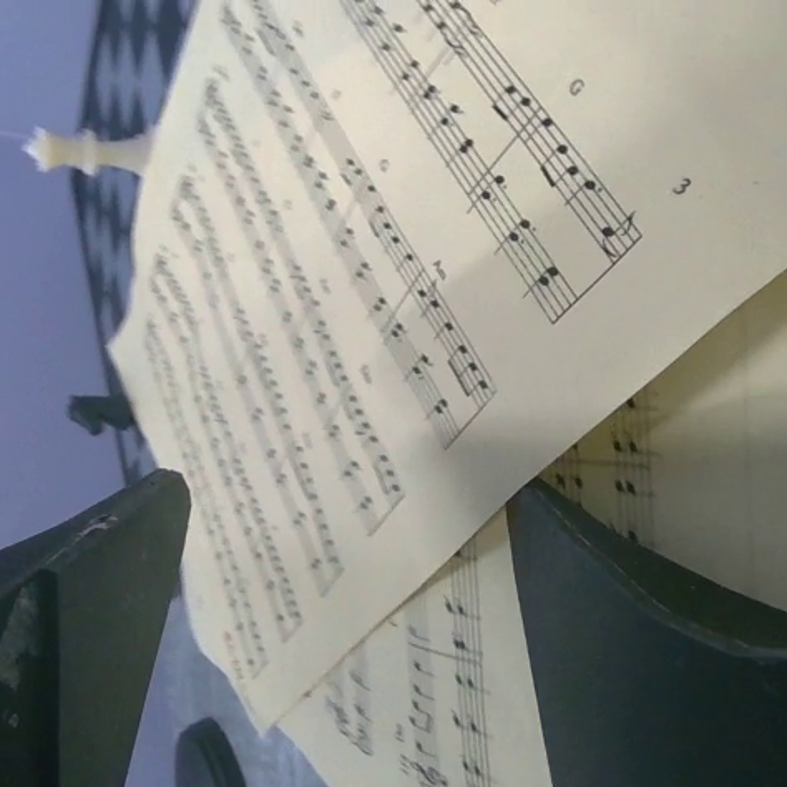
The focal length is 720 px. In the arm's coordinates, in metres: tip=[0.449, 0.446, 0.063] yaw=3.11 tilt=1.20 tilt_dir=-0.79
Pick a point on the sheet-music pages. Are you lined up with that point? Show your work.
Sheet-music pages: pixel (352, 299)
Spot straight below the gripper: (454, 468)
Offset right in the picture: about -0.040 m
Offset up in the picture: about 0.036 m
Picture right, in the arm's axes = (cos(yaw), sin(yaw)) = (cos(3.11), sin(3.11)) = (-1.000, 0.032)
Picture up, in the arm's axes = (-sin(yaw), cos(yaw)) = (-0.032, -1.000)
Move = offset right * picture right + offset up * picture up = -0.040 * (-1.000, 0.032) + 0.036 * (-0.032, -1.000) = (0.039, -0.037) m
Target = tip + move = (0.449, 0.446) + (0.039, -0.037) = (0.488, 0.409) m
Length of the move = sqrt(0.039^2 + (-0.037)^2) = 0.054 m
Lined up (within 0.02 m)? 0.054 >= 0.02, so no
